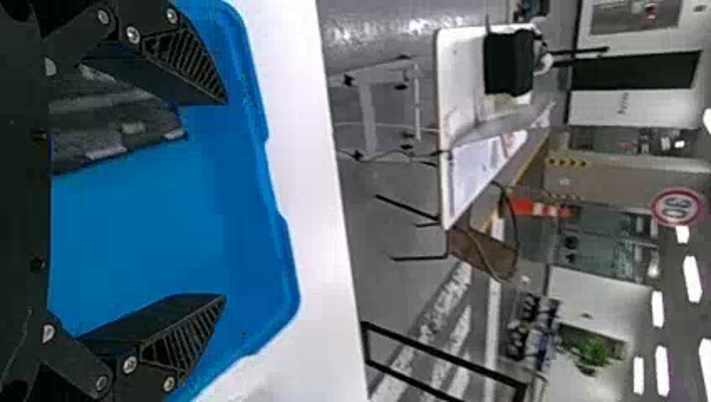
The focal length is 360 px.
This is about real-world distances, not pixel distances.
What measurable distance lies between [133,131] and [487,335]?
5.925 m

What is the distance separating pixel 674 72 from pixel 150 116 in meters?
10.078

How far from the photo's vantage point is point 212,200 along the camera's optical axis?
0.382m

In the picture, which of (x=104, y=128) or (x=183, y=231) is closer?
(x=104, y=128)

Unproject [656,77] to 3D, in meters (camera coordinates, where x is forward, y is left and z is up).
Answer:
(7.571, -6.331, 2.575)

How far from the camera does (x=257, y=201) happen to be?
1.196ft

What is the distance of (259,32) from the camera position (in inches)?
16.09

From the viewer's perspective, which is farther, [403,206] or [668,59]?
[668,59]

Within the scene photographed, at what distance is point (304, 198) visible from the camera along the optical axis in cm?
50.9

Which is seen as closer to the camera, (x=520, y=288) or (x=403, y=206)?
(x=403, y=206)

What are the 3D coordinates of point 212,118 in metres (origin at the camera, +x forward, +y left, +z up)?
(0.343, 0.136, 0.078)

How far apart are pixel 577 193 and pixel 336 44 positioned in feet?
23.951

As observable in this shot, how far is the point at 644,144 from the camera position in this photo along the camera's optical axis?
27.261ft

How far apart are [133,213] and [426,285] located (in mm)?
2968

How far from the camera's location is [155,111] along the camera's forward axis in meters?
0.288

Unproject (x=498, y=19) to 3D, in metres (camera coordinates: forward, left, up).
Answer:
(3.759, -1.490, 1.888)

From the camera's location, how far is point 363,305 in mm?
2253

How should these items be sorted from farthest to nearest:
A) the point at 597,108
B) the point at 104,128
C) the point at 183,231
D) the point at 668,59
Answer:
the point at 597,108 > the point at 668,59 > the point at 183,231 > the point at 104,128

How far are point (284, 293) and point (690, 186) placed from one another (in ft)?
27.479

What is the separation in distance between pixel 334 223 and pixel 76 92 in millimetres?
383

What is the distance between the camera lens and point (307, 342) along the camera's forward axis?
1.845ft

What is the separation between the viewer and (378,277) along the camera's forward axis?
2.356 m

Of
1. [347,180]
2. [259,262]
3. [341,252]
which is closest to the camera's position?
[259,262]
